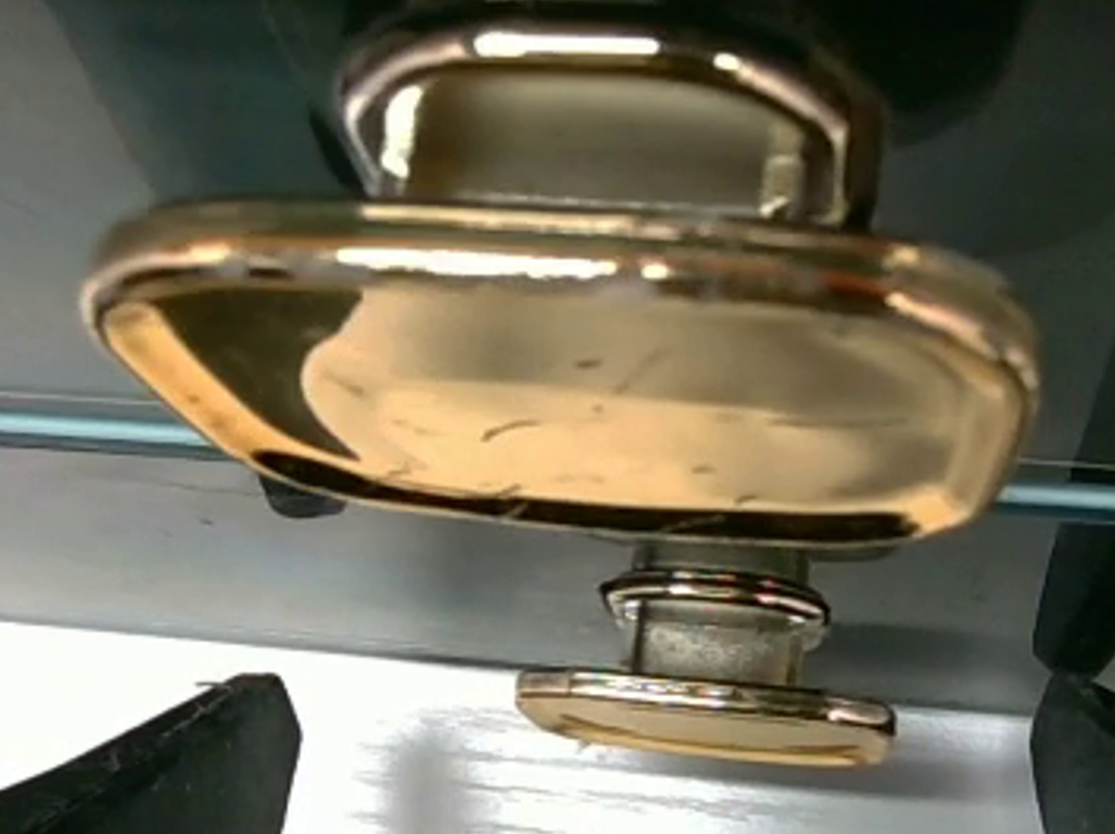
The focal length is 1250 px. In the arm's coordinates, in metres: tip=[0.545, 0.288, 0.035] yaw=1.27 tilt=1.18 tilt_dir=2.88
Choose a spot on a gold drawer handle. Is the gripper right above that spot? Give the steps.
Gold drawer handle: pixel (560, 383)
Where the gripper would land: (655, 706)
Error right in the picture: about 0.006 m (measured in the arm's xy plane; from this camera angle, the point appears left of the landing spot)
Error up in the picture: about -0.003 m
Picture right, in the arm's axes = (cos(yaw), sin(yaw)) = (cos(1.27), sin(1.27)) = (0.296, 0.955)
Picture up, in the arm's axes = (-sin(yaw), cos(yaw)) = (-0.955, 0.296)
Move = error right * picture right + error up * picture up = 0.006 * (0.296, 0.955) + (-0.003) * (-0.955, 0.296) = (0.005, 0.005) m
New position = tip + move = (0.545, 0.288) + (0.005, 0.005) = (0.550, 0.293) m
Distance to move = sqrt(0.005^2 + 0.005^2) = 0.007 m
Lined up (within 0.02 m)? 0.007 < 0.02, so yes
